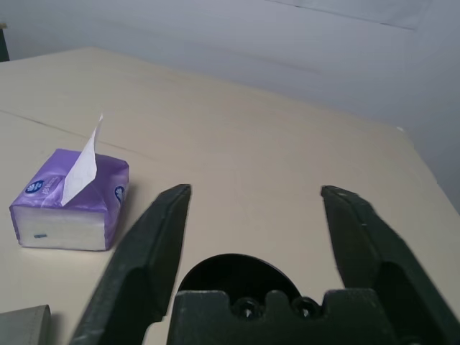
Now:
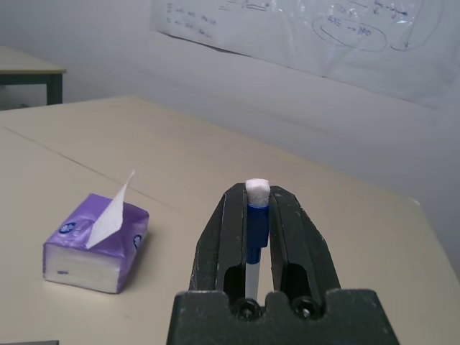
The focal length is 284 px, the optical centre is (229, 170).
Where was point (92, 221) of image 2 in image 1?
[63, 175]
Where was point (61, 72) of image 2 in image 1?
[1, 27]
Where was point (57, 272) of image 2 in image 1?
[34, 236]
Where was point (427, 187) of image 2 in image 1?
[405, 115]
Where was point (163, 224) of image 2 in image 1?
[146, 175]
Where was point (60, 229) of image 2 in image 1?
[26, 189]
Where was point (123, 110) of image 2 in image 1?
[82, 62]
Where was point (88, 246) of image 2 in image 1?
[62, 203]
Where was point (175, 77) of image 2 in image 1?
[136, 22]
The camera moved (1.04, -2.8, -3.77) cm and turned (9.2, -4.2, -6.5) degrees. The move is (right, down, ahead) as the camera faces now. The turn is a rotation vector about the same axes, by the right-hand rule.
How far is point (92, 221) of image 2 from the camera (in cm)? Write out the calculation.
In image 1: (63, 175)
Lens distortion: small
With the camera's turn undone = (63, 175) rotated by (-9.2, 4.2, 6.5) degrees = (86, 203)
Parallax in y = 203 - 221 = -18 px
Pixels from centre = 203 - 170 = 33 px
Depth = (focal length × move down - pixels from centre × move ahead) / parallax = (284 × (-2.8) - 33 × (-3.77)) / (-18) = (-795.2 - (-124.41)) / (-18) = -670.79 / (-18) = 37.3 cm
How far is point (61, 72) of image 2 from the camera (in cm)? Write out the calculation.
In image 1: (1, 27)
Lens distortion: small
With the camera's turn undone = (1, 27) rotated by (-9.2, 4.2, 6.5) degrees = (60, 65)
Parallax in y = 65 - 72 = -7 px, too small to triangulate
Depth ≈ 133.3 cm
